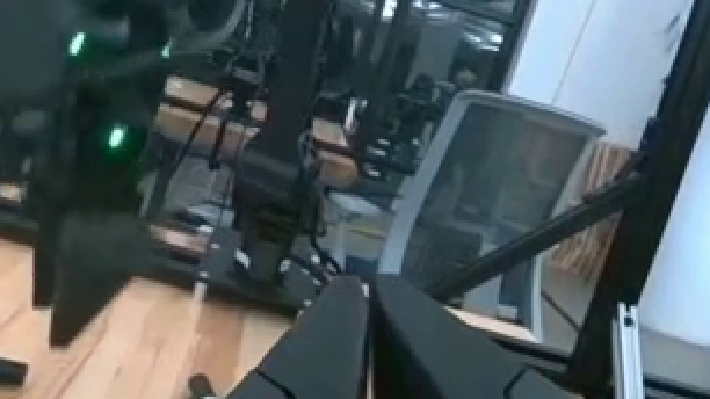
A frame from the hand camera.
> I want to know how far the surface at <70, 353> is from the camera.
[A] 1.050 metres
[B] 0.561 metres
B
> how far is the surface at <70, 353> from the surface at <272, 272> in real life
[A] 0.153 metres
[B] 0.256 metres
B
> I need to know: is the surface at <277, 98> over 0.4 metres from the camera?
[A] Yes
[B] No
A
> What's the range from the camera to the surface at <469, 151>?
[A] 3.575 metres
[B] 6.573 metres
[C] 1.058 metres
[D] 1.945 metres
D
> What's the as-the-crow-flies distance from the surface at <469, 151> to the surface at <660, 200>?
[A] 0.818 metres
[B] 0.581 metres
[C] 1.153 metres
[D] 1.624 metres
C
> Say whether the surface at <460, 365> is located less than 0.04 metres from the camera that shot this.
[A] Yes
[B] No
B
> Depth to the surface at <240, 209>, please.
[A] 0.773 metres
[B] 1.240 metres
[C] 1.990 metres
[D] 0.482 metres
A
